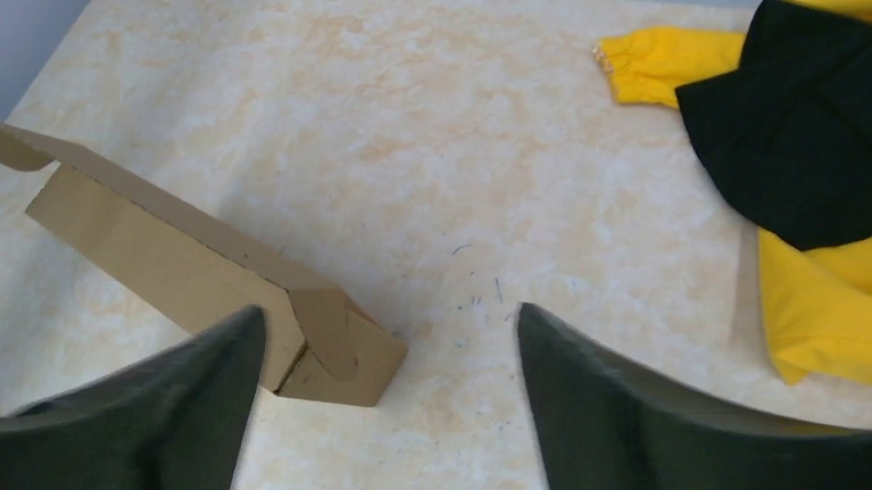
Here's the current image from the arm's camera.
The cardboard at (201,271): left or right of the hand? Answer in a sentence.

To center on the cardboard at (201,271), the arm must translate left.

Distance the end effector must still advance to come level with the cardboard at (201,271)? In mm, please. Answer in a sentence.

For the fingertips to be even with the cardboard at (201,271), the arm must advance 102mm.

